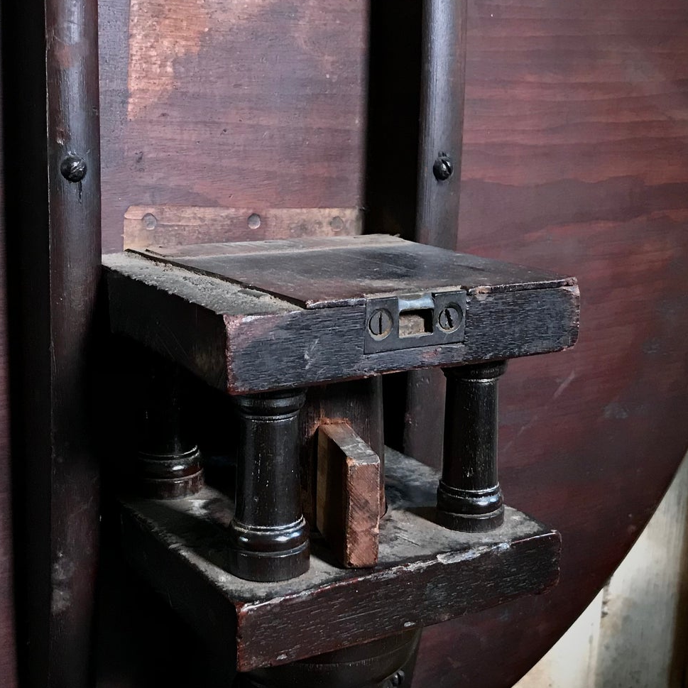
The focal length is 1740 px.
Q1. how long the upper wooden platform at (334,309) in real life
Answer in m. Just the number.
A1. 0.23

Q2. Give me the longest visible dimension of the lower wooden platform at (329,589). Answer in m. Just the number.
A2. 0.21

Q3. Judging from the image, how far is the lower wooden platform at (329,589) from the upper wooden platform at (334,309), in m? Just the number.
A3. 0.15

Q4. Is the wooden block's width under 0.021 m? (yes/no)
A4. No.

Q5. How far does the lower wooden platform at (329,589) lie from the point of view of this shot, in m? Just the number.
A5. 0.87

